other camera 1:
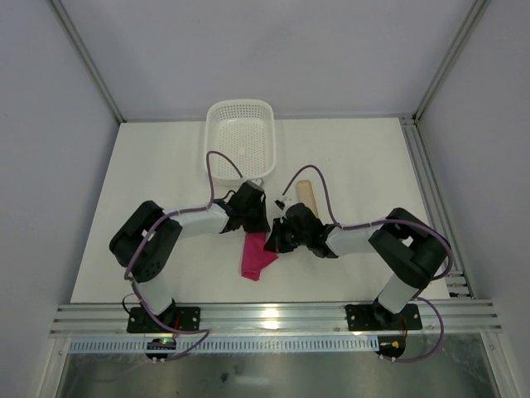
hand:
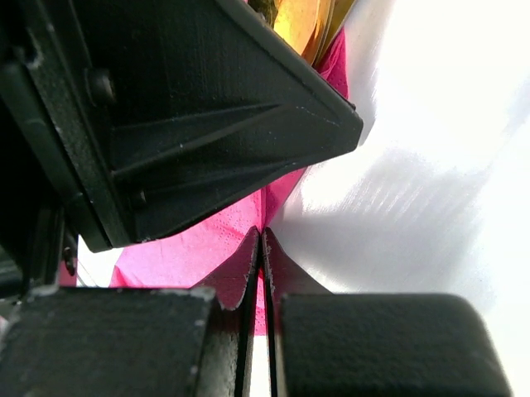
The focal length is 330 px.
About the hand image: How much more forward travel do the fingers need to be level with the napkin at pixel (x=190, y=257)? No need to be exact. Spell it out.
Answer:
Seven millimetres.
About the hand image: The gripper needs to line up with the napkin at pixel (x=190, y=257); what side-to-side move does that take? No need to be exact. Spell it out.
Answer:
Left thirty-eight millimetres.
